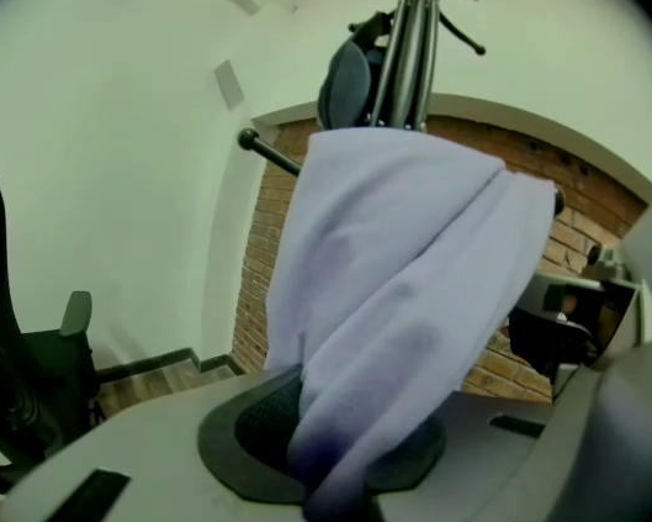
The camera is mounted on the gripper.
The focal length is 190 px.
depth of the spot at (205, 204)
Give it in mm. It's 760 mm away.
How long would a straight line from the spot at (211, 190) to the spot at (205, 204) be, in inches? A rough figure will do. I'd say 3 in.
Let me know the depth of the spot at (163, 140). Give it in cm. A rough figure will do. About 54 cm from the camera.
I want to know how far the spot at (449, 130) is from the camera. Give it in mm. The spot at (449, 130) sits about 460 mm away.
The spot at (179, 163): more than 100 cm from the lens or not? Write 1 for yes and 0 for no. 0
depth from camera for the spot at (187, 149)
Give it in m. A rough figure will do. Somewhere near 0.64 m.
